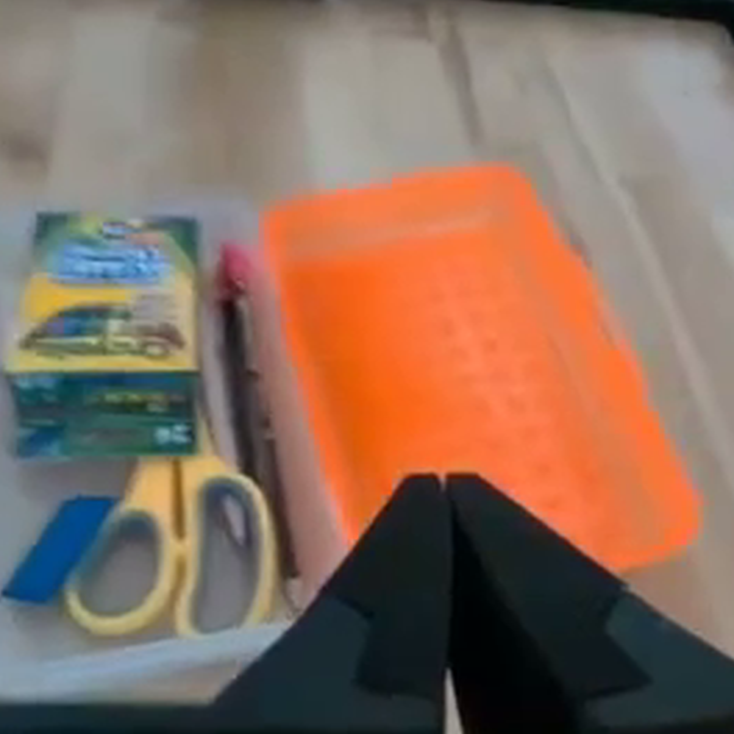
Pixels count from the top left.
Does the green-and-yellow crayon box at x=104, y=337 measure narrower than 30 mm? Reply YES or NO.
NO

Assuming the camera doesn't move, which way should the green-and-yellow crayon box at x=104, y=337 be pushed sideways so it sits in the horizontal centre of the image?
right

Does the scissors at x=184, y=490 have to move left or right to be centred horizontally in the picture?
right

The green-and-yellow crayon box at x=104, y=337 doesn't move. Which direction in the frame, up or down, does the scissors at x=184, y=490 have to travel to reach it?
up

